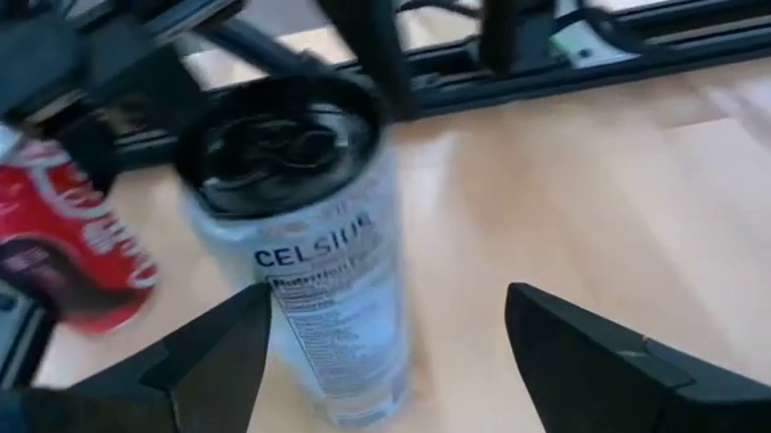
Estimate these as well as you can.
Question: How far in front of the tool tip does the red-and-silver can @ (x=16, y=206) sit along the gripper's pointing direction, ignoring sideways offset? Report lengths in metres.
Answer: 0.091m

Question: how far left-right is the slim silver beverage can @ (x=287, y=172) relative to the hand
Report lengths in metres.
Answer: 0.025m to the left

Question: What's the horizontal offset of the red-and-silver can @ (x=16, y=206) from the tool tip in this view? Report lengths in metres.
Answer: 0.160m to the left

Question: Along the tool's pointing axis, how far past the tip is the slim silver beverage can @ (x=287, y=172)? Report lengths in metres.
Answer: 0.012m

